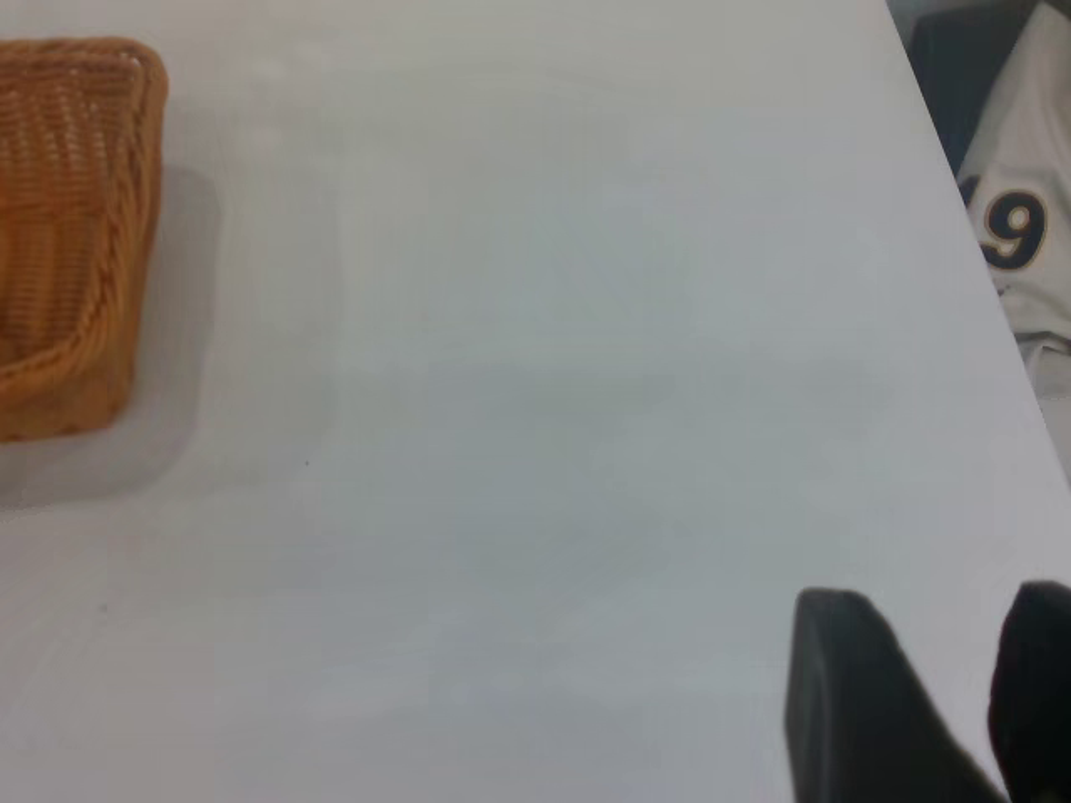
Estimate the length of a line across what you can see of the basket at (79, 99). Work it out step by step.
Real size ≈ 18.9 cm
Edges: (83, 40), (83, 430)
Size in pixels = 430 - 40 = 390 px
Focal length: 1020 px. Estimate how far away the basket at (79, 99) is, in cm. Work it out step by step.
Depth = focal length · real size / size in pixels = 1020 · 18.9 / 390 = 49.4 cm
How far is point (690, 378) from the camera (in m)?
0.507
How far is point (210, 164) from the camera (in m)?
0.569
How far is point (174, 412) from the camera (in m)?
0.485
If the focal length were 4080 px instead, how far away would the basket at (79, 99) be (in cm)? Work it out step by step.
Depth = focal length · real size / size in pixels = 4080 · 18.9 / 390 = 197.7 cm
